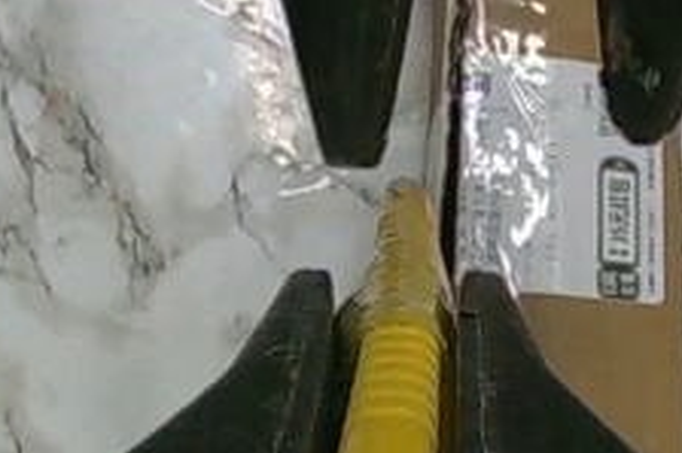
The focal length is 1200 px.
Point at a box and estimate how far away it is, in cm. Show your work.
Position in the image: (564, 208)
Endpoints: (448, 168), (679, 155)
Size in pixels = sqrt((679 - 448)^2 + (168 - 155)^2) = 231 px
Actual size: about 7.3 cm
Depth = focal length * actual size / size in pixels = 1200 * 7.3 / 231 = 37.9 cm
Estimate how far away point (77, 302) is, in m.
0.400
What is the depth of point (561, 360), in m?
0.344
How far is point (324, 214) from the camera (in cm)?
42.5
